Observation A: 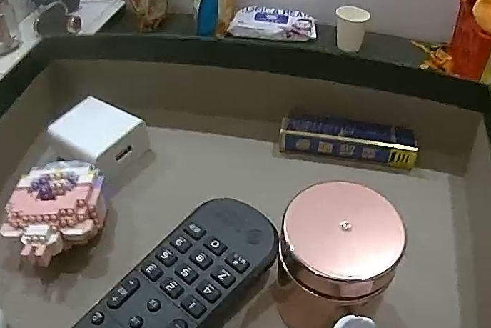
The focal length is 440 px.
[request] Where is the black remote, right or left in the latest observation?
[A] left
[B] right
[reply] [A]
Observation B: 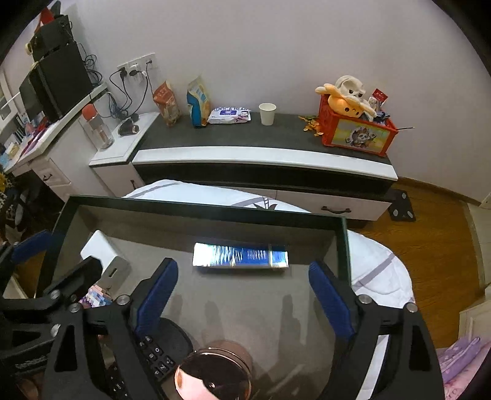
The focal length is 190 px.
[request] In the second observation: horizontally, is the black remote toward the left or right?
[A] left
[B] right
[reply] [A]
